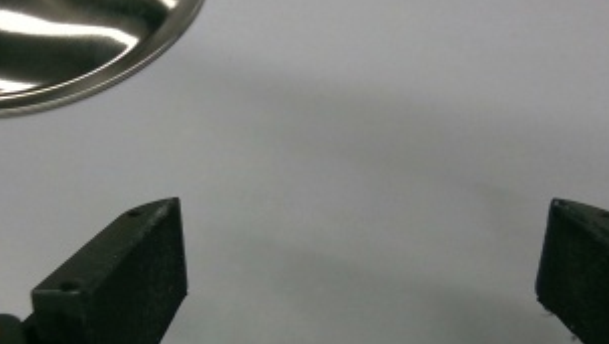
sensor-to-spot at (232,330) distance: 11.5 cm.
the spot at (29,145) z-depth: 15.6 cm.
the spot at (503,131) z distance from camera: 14.5 cm.
